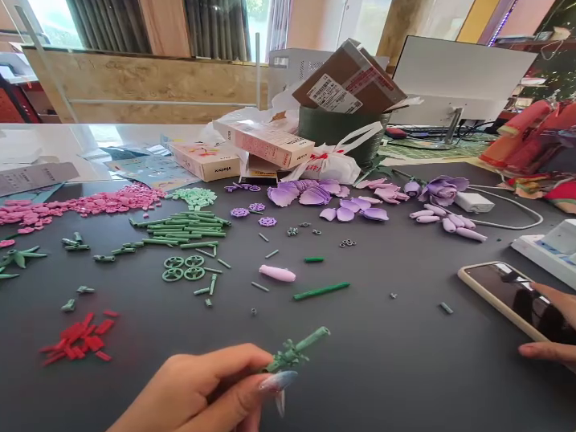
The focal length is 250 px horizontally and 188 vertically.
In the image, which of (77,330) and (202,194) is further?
(202,194)

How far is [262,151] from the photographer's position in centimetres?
53.5

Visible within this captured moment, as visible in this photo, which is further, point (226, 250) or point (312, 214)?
point (312, 214)

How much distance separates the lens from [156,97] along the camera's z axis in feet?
6.972

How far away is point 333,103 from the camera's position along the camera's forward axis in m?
0.619

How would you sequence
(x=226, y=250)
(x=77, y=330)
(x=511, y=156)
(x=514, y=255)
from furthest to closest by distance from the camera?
(x=511, y=156) > (x=514, y=255) > (x=226, y=250) > (x=77, y=330)

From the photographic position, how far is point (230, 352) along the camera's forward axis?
161 millimetres

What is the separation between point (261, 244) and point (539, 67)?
3700 millimetres

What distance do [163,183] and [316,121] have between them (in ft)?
1.429

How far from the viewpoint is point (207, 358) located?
0.512ft

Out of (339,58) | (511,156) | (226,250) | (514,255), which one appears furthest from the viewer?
(511,156)

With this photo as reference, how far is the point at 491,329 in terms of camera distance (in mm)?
276

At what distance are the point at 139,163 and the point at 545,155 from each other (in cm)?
108.2

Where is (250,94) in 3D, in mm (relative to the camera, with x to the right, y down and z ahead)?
(-318, -1390, 2138)

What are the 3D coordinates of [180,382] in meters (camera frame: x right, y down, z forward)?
(-0.058, 0.120, 0.139)

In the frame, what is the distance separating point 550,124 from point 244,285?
927 millimetres

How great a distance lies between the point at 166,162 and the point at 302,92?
41.5 cm

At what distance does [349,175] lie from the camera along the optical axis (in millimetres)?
568

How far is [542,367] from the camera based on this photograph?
23.5 cm

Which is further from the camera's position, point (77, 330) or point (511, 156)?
point (511, 156)

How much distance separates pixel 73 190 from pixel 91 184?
1.33 inches

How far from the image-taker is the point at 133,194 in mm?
465

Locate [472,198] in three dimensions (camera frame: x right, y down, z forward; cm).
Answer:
(37.5, -4.8, 51.0)
